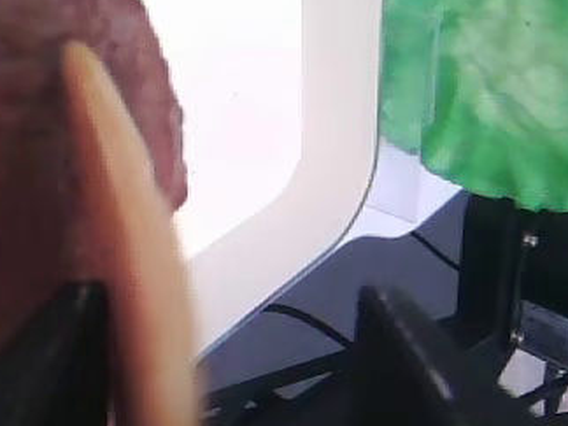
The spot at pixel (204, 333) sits 24.9 cm from the camera.
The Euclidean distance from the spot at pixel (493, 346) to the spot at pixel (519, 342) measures 1.9 cm.
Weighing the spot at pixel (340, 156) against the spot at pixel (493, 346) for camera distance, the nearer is the spot at pixel (340, 156).
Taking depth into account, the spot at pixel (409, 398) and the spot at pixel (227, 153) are 17.0 cm apart.
